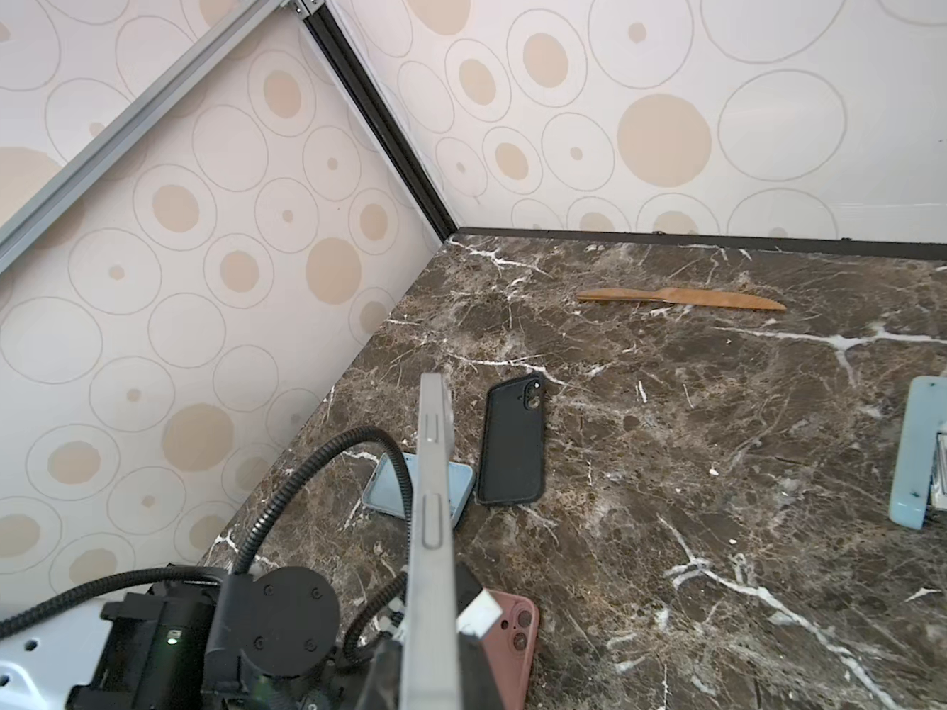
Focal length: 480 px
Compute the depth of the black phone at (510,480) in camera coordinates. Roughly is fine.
50 centimeters.
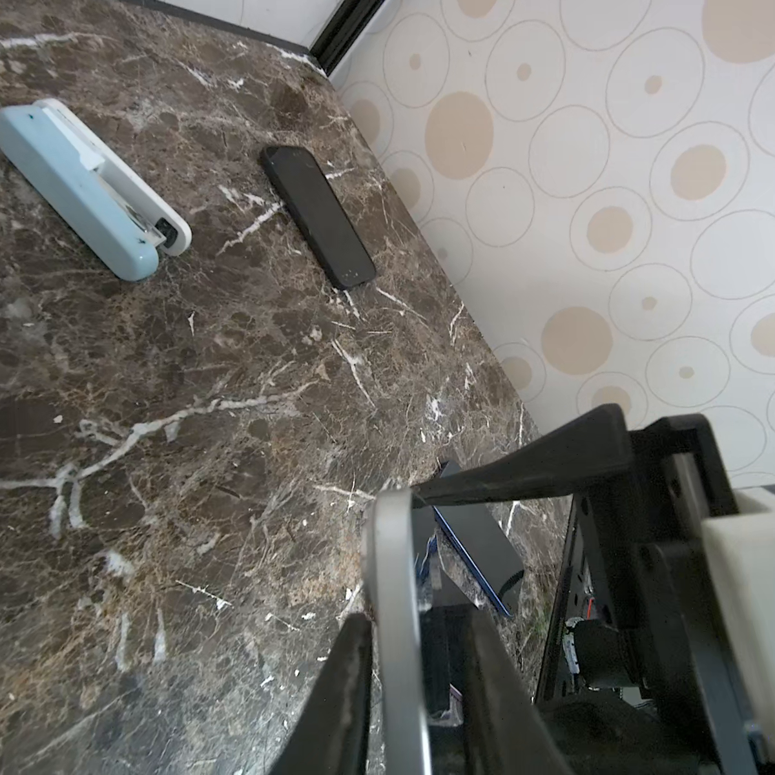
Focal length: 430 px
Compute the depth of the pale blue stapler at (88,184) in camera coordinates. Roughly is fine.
26 centimeters.
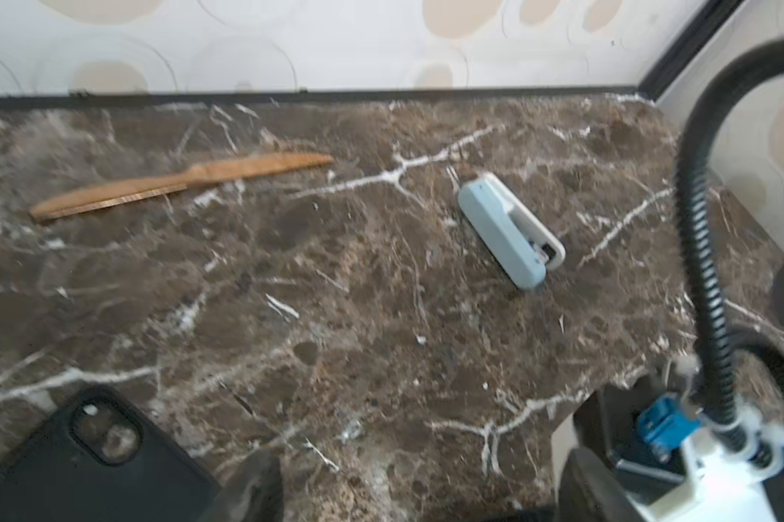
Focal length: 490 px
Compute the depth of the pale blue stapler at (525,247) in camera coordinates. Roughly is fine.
43 centimeters.
